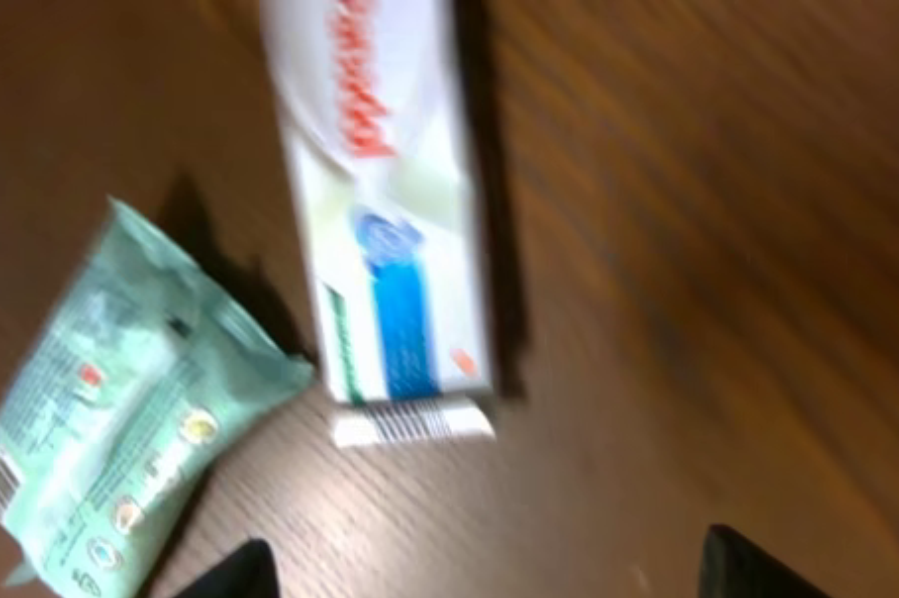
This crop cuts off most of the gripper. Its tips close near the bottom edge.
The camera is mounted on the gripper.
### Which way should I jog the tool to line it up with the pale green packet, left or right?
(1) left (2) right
(1)

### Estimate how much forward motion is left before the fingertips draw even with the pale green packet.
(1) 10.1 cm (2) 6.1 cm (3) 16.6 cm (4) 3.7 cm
(1)

